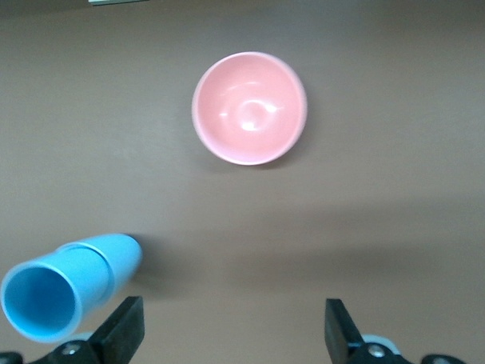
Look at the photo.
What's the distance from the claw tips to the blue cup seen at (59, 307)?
10.3in

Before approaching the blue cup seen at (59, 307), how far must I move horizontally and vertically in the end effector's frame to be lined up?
left: 7.7in / down: 3.1in

